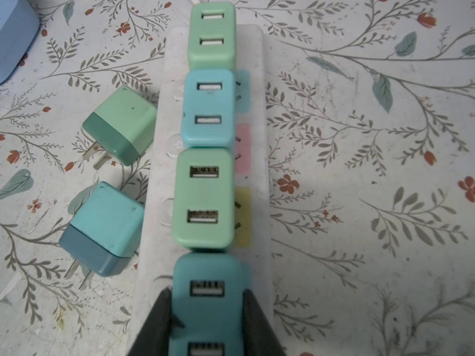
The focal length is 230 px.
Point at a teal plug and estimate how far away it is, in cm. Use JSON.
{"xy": [208, 326], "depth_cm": 7.8}
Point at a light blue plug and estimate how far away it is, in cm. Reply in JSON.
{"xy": [208, 108], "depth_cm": 10.7}
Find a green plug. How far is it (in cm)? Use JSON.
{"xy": [204, 200], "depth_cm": 9.3}
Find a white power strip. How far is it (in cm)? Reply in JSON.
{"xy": [157, 172], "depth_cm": 14.8}
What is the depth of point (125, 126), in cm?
16.3
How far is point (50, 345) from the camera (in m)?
0.148
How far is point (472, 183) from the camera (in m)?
0.161
